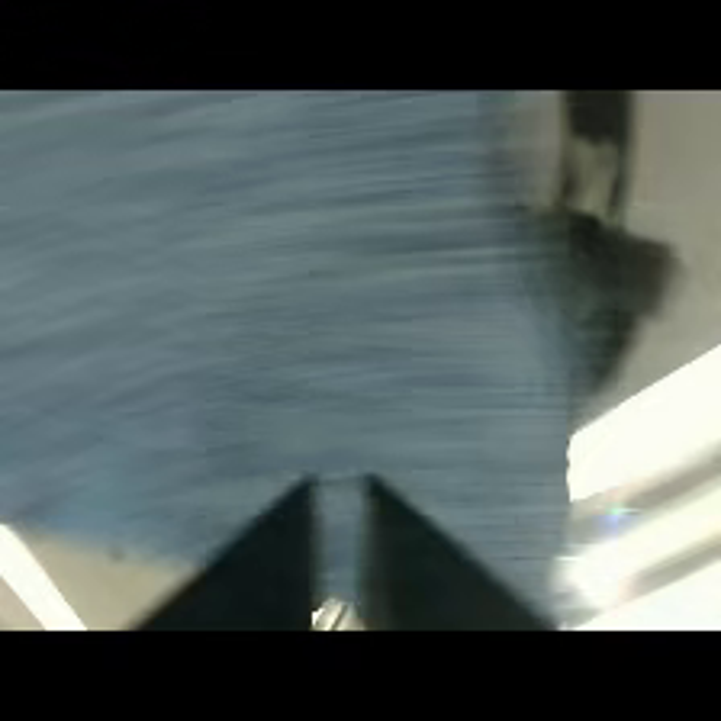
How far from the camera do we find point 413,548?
0.407 ft

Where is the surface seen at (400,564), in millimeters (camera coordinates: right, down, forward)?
(14, 27, 119)

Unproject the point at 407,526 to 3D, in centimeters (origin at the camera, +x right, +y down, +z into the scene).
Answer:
(1.7, 2.3, 13.4)

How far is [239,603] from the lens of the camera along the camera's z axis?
106 mm

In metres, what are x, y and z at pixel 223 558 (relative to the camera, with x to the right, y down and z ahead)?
(-0.015, 0.026, 0.121)

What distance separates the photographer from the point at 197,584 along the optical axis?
0.368 ft

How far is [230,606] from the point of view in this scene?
105mm

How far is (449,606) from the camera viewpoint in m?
0.10

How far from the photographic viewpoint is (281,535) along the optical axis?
5.15 inches

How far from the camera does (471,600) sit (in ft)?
0.35

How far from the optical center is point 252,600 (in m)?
0.11

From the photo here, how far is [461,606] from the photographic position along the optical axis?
10.4 centimetres
